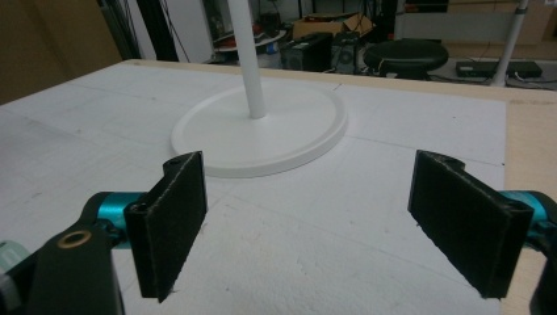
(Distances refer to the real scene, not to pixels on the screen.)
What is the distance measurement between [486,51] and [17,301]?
2764 mm

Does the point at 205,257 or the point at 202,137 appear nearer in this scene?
the point at 205,257

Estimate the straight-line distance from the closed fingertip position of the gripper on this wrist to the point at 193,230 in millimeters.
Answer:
46

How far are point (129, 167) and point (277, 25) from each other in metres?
3.399

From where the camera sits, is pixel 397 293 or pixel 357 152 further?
pixel 357 152

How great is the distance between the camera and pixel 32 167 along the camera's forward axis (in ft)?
1.106

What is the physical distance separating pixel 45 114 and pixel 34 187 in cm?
25.1

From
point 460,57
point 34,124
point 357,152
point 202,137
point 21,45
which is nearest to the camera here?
point 357,152

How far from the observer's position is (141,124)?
39.7 centimetres

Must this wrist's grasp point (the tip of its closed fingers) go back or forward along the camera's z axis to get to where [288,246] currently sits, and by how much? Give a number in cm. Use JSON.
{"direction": "forward", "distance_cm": 8.3}

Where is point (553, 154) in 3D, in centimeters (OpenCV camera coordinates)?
(23.0, -0.2, 23.7)

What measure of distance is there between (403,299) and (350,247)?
43 millimetres

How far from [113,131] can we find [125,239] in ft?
1.220

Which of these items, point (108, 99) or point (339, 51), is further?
point (339, 51)

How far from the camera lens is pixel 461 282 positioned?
0.159m

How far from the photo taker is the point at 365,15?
9.004 ft

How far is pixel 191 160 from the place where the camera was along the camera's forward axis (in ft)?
0.296

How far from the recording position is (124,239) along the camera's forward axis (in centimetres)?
7.1

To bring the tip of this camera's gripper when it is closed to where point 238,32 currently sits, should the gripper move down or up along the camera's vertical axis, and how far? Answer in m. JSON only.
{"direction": "up", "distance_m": 0.132}

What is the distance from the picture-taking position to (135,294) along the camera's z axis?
7.11 inches

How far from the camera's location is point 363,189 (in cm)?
23.1

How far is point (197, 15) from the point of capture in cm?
249.0

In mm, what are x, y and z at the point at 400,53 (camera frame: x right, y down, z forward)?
(480, -410, 1121)

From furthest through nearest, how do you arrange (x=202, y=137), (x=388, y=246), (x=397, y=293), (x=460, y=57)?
1. (x=460, y=57)
2. (x=202, y=137)
3. (x=388, y=246)
4. (x=397, y=293)

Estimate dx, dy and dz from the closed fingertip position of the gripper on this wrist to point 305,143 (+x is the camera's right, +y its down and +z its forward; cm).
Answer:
(1.7, -1.9, 16.5)

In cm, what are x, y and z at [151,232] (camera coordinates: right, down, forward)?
(-2.9, 1.8, 6.6)

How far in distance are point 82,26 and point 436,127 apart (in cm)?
210.4
